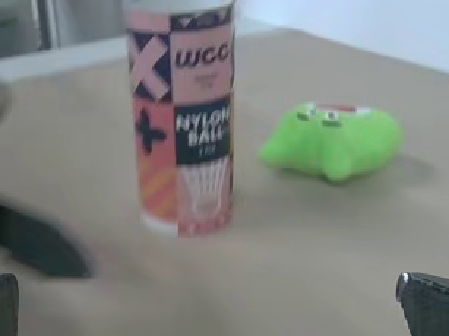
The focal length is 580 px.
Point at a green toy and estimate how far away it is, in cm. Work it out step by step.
Location: (332, 142)
Endpoints: (272, 137), (397, 150)
Size in pixels = √((397 − 272)² + (150 − 137)²) = 126 px
True size ≈ 9.0 cm
Distance = focal length × true size ÷ size in pixels = 580 × 9.0 ÷ 126 = 41.4 cm
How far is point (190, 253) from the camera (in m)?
0.361
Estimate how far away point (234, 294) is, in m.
0.322
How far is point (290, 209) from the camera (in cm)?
39.9
